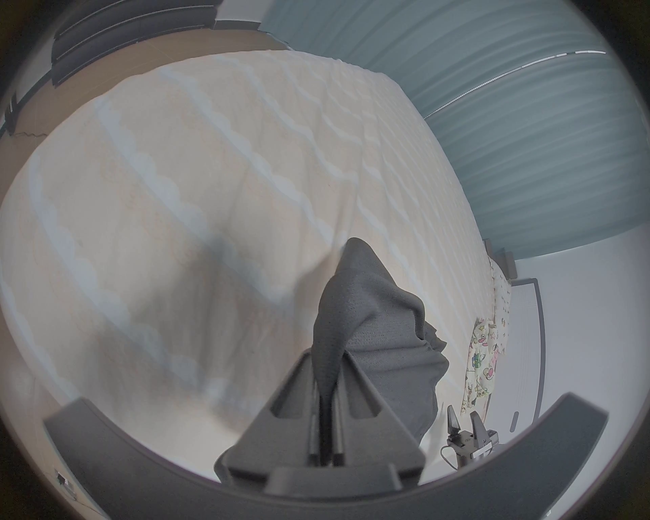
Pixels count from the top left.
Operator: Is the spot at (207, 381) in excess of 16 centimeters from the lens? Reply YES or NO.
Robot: NO
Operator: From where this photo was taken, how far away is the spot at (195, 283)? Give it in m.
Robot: I'd estimate 0.094 meters.
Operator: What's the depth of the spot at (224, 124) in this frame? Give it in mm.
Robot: Its depth is about 118 millimeters.
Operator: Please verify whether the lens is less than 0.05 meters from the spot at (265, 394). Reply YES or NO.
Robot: NO
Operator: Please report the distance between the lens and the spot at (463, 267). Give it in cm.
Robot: That's 48.4 centimeters.
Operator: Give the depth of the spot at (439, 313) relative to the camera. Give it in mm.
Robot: Roughly 296 millimeters.
